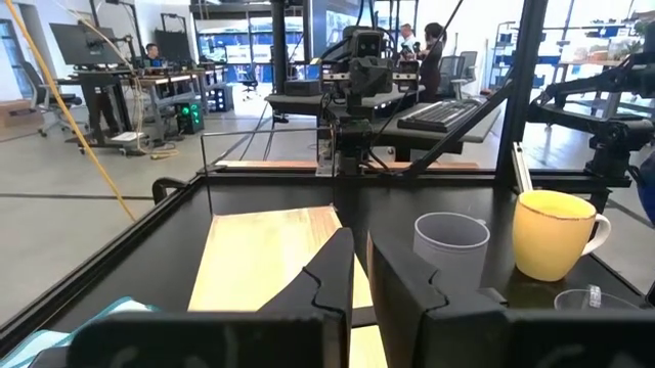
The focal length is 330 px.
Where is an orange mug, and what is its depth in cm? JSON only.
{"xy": [556, 218], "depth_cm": 39.9}
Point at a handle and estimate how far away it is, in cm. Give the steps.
Location: (604, 230)
Opposite edges: (593, 251), (605, 217)
Apparent size = √((605 - 593)² + (251 - 217)²) = 36 px
Physical size ≈ 4.9 cm
Depth = focal length × physical size / apparent size = 330 × 4.9 / 36 = 44.9 cm
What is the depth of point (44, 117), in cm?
504.0
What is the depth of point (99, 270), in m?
0.476
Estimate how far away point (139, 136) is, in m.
4.042
